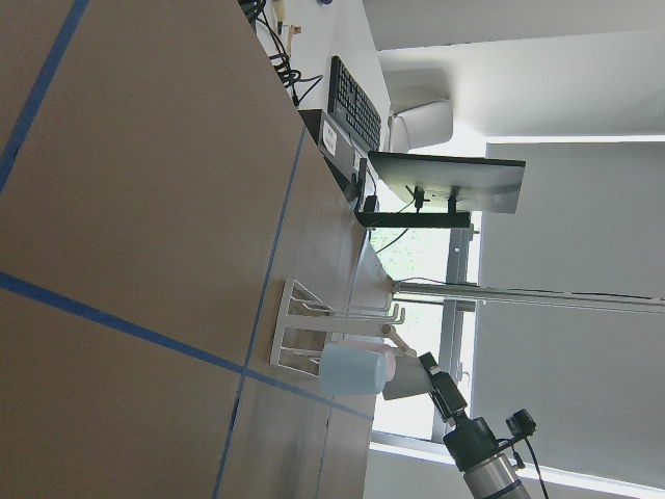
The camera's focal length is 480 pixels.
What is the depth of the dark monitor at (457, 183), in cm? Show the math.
Real size ~ 31.7 cm
Edge pixels: (381, 179), (520, 188)
Apparent size = sqrt((520 - 381)**2 + (188 - 179)**2) = 139 px
Depth = focal length * real size / apparent size = 480 * 31.7 / 139 = 109.5 cm
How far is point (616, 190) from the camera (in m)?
2.583
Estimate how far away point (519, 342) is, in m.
2.460
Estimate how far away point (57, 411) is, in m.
0.370
